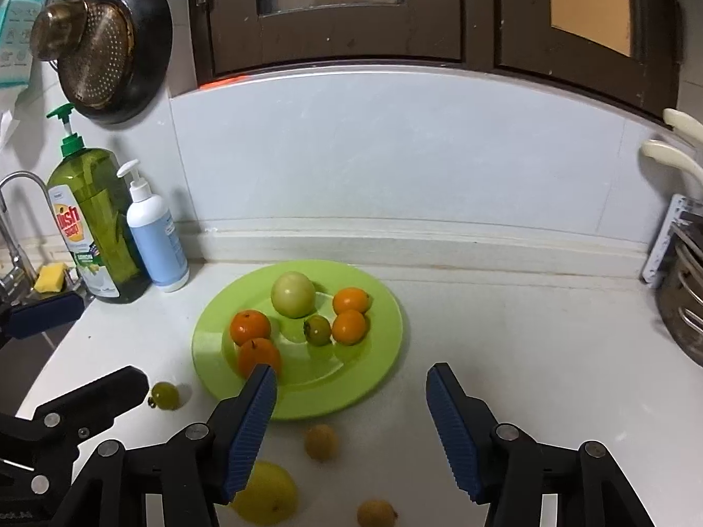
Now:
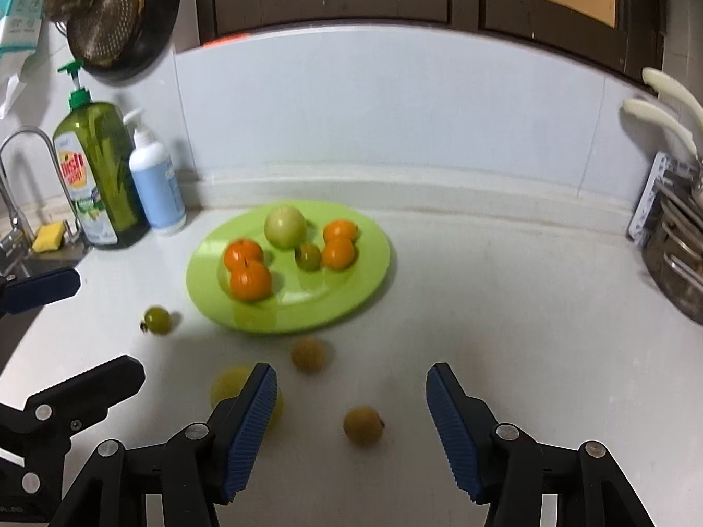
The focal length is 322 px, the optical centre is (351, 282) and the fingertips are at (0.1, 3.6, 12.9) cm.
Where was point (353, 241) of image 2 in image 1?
[364, 312]
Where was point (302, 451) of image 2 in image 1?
out of view
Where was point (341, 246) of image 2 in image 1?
[351, 320]
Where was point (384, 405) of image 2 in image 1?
[396, 493]
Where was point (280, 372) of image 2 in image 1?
[293, 459]
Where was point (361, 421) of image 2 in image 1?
[375, 513]
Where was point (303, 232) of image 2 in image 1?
[311, 299]
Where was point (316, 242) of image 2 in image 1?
[325, 312]
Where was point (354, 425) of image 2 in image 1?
[367, 517]
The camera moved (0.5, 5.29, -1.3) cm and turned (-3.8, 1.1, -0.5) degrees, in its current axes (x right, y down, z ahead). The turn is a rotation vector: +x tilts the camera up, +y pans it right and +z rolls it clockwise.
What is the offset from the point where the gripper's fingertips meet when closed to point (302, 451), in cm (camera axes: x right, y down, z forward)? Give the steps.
Match in image 1: out of view, so can't triangulate
Depth by eye ≈ 20.2 cm
Right of the camera ≈ -3.4 cm
Down from the camera ≈ 11.8 cm
From the fingertips = (right, down, depth) - fingertips = (-3.4, 11.8, 20.2) - (0.1, 3.6, 12.9) = (-3.5, 8.2, 7.3) cm
Would closing now pinch that exact spot? no
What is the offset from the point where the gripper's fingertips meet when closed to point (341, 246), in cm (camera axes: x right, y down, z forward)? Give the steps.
Match in image 1: (351, 320)
Lens distortion: small
With the camera's turn undone = (351, 320) rotated by (3.8, -1.1, 0.5) degrees = (345, 298)
Disparity in y = 298 - 246 = 52 px
Pixels from centre = 298 - 282 = 16 px
Depth = (focal length · move down - pixels from centre · move ahead) / disparity = (322 · 5.29 - 16 · (-1.3)) / 52 = (1703.38 - (-20.8)) / 52 = 1724.18 / 52 = 33.2 cm
Right of the camera = (x - centre x) · depth / focal length = (341 - 351) · 33.2 / 322 = -1.0 cm
Down from the camera = (y - centre y) · depth / focal length = (246 - 282) · 33.2 / 322 = -3.7 cm
From the fingertips = (right, down, depth) - fingertips = (-1.0, -3.7, 33.2) - (0.1, 3.6, 12.9) = (-1.1, -7.3, 20.3) cm
Would closing now pinch that exact spot? no
